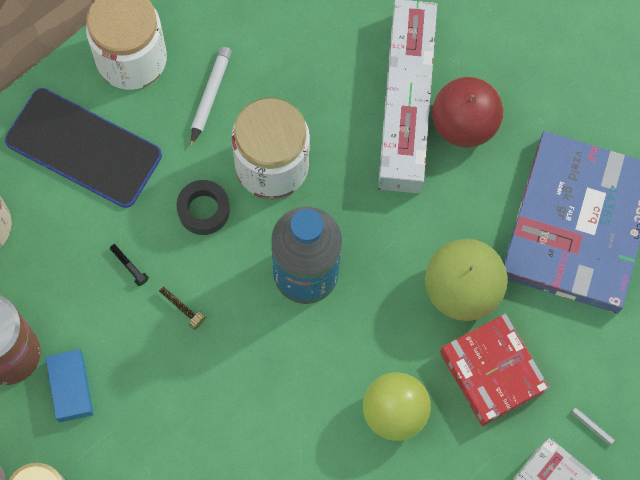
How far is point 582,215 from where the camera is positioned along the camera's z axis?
1489 millimetres

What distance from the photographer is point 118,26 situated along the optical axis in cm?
146.2

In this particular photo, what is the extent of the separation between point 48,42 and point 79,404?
1.105 metres

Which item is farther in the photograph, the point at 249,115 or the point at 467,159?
the point at 467,159

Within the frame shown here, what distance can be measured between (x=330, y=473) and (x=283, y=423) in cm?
6.9

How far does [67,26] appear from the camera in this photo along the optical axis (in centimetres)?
240.3

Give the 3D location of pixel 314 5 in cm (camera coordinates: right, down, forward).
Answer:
(-0.6, -25.7, 158.2)

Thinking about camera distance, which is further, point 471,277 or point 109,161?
point 109,161

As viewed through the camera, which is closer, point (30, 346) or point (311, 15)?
point (30, 346)

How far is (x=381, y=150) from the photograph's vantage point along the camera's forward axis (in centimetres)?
151.5

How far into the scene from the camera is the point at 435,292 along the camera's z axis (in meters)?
1.431

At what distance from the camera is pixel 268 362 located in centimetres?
146.4

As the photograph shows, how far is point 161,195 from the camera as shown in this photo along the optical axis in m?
1.515

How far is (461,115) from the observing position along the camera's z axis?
1.477 m

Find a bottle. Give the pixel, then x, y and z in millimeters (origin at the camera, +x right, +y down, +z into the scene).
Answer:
(306, 254), at (-13, 14, 1358)

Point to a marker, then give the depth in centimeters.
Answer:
(210, 92), 153.6 centimeters

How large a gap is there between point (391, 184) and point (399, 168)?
0.023 m

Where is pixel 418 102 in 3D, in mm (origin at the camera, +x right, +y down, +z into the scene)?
(103, -144, 1507)

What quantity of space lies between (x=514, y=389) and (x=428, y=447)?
4.08 inches
